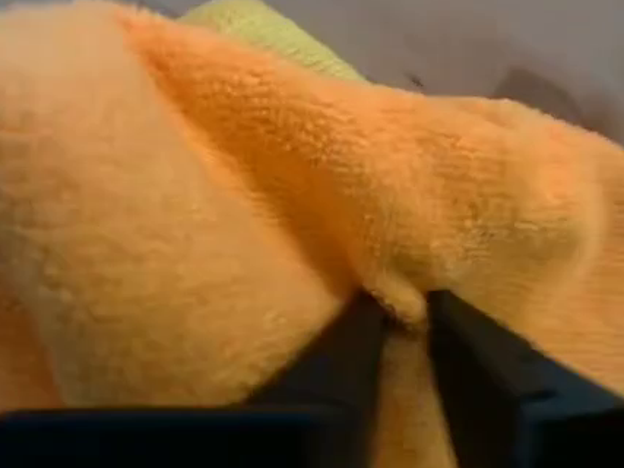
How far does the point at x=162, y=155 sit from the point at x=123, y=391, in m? Just about 0.041 meters.
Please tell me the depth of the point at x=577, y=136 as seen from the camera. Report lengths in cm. Somewhere near 9.9 centimeters.
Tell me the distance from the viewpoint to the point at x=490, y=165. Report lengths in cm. About 9.0 centimeters from the camera.
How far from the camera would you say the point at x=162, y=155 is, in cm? About 8.9 centimeters.
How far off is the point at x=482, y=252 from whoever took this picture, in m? Its depth is about 0.094 meters.
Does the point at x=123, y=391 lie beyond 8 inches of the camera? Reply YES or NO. NO
